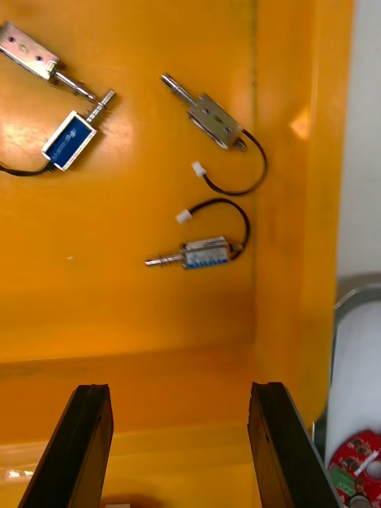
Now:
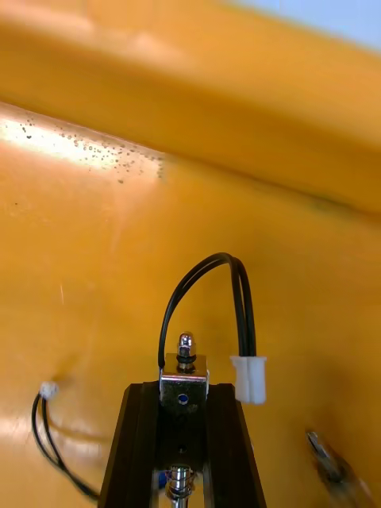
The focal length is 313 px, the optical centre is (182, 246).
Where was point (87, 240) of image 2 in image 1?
out of view
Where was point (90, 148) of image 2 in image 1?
out of view
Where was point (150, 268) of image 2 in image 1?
out of view
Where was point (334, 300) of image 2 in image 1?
out of view
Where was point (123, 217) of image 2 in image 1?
out of view
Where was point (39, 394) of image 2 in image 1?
out of view
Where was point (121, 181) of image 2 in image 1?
out of view
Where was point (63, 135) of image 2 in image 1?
out of view
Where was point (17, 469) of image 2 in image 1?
out of view
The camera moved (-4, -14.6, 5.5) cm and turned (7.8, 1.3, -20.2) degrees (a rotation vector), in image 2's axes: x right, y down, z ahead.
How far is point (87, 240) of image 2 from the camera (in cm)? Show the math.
Match in image 1: out of view, so can't triangulate
Depth ~ 12.5 cm
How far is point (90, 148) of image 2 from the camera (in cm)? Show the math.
Match in image 1: out of view, so can't triangulate
Depth ~ 12.0 cm
